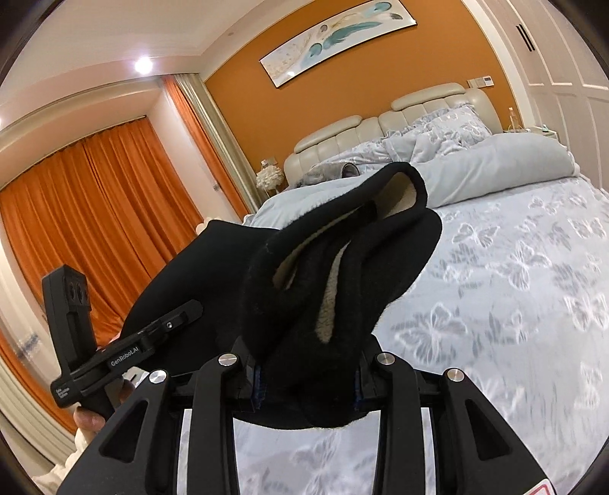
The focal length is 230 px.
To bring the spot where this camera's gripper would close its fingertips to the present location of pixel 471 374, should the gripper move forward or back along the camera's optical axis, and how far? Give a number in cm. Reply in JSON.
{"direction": "forward", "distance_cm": 13.6}

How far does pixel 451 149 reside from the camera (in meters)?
0.979

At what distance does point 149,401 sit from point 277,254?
0.230 ft

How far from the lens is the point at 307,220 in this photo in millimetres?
94

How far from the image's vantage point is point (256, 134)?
2227mm

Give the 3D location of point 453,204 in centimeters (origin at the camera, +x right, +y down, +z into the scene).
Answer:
(54.9, -19.3, 73.8)

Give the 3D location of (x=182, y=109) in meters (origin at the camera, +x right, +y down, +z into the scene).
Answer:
(-1.246, -1.477, 1.806)

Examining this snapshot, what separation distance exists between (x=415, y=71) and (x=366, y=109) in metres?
0.570

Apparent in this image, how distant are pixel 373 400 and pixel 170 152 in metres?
2.930

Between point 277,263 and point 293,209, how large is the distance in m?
1.155

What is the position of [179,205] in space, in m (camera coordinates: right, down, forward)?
(-1.442, -0.580, 2.387)

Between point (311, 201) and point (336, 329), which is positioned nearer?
point (336, 329)

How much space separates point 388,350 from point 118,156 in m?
2.804

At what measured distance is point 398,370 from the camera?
0.071m

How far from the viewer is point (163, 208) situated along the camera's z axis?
7.280 ft

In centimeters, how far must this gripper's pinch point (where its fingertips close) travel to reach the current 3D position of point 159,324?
13.0

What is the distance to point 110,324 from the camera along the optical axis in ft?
4.973

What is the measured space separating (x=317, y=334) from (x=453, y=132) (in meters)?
1.416

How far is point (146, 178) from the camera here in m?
2.046

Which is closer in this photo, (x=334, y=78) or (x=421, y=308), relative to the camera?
(x=421, y=308)

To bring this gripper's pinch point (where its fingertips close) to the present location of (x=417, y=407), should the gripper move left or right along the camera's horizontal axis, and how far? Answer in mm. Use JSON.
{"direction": "right", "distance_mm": 31}

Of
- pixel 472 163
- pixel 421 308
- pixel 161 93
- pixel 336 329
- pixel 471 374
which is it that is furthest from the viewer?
pixel 161 93

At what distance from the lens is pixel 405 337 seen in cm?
40.8

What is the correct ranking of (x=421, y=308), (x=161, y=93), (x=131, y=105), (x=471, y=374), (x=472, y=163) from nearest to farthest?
(x=471, y=374), (x=421, y=308), (x=472, y=163), (x=131, y=105), (x=161, y=93)

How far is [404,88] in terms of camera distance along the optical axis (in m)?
1.428

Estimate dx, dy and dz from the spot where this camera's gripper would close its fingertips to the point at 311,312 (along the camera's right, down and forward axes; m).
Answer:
(0.001, -0.016, -0.045)

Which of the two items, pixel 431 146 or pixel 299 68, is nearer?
pixel 431 146
